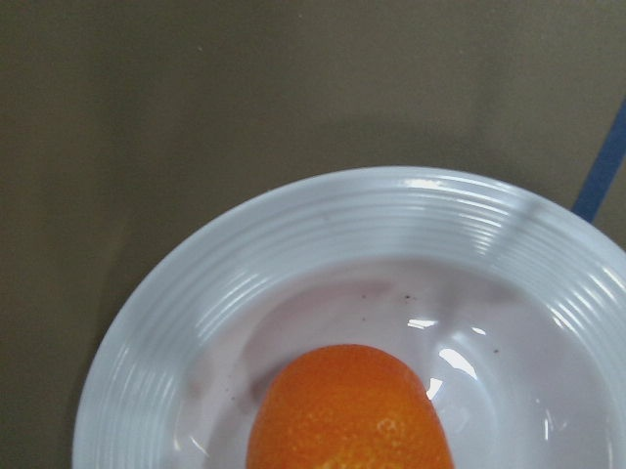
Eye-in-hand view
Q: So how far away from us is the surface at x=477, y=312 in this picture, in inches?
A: 6.5 inches.
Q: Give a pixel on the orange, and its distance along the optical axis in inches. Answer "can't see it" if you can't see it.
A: x=347, y=411, 5.3 inches
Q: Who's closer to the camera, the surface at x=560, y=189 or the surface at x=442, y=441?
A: The surface at x=442, y=441.
